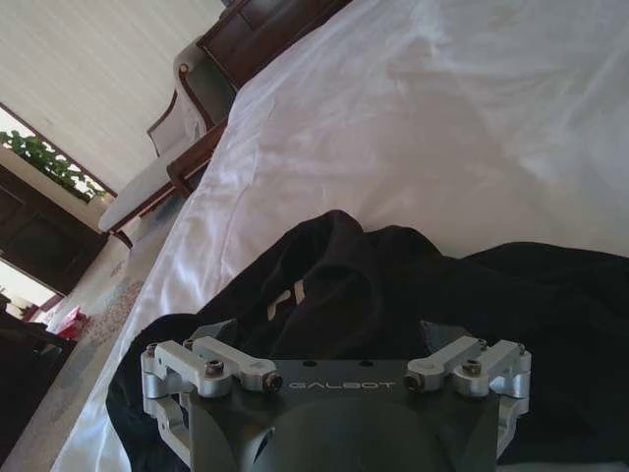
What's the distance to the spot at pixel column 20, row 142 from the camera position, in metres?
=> 4.12 m.
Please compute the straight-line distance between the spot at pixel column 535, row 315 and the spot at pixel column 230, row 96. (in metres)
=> 3.36 m.
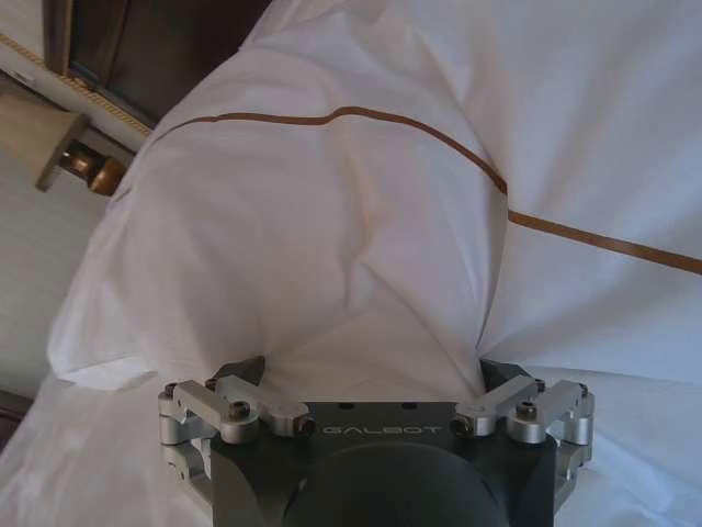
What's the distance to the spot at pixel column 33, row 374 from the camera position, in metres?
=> 2.99 m.
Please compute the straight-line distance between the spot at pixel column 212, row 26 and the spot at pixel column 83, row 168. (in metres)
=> 1.32 m.
